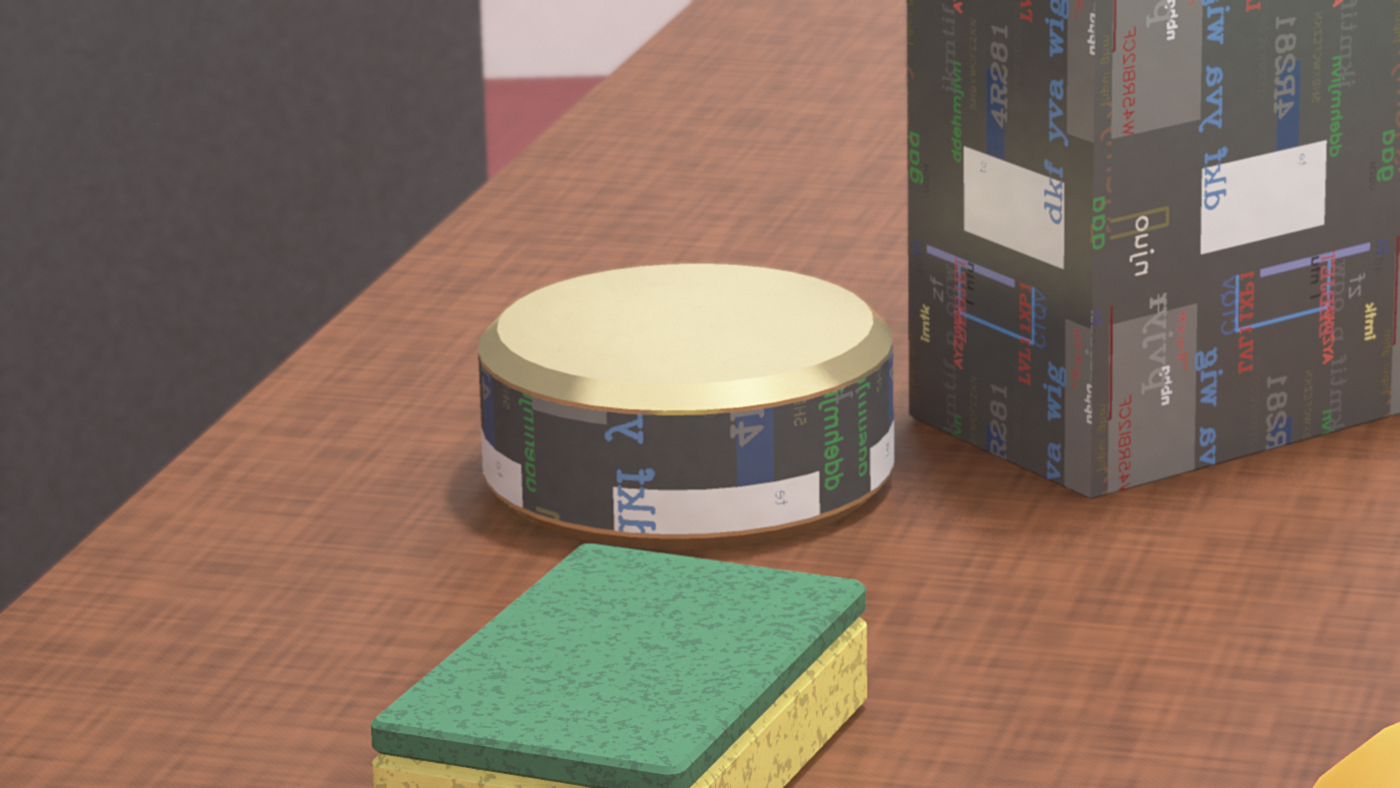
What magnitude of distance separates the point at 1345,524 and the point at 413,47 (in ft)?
2.917

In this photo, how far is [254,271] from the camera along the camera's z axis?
1.560m

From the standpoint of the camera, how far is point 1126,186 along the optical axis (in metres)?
0.865

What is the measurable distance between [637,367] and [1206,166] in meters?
0.123

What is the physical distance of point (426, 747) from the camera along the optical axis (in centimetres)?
72.2

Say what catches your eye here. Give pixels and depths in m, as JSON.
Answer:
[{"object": "can", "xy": [687, 405], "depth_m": 0.848}]

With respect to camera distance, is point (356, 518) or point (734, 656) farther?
point (356, 518)

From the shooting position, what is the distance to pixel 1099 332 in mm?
871

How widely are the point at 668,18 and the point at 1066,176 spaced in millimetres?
2823

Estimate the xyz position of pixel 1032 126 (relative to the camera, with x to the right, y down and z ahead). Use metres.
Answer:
(0.067, -0.054, 0.873)

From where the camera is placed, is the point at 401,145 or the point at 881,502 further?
the point at 401,145

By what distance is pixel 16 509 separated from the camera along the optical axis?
1.377 meters

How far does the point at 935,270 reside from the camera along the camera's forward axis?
911 millimetres

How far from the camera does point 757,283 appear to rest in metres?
0.909

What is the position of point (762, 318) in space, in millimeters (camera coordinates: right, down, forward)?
(13, -15, 887)

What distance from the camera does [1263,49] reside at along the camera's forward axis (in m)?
0.876

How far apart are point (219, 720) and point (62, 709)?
0.030m

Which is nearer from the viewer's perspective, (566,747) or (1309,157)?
(566,747)
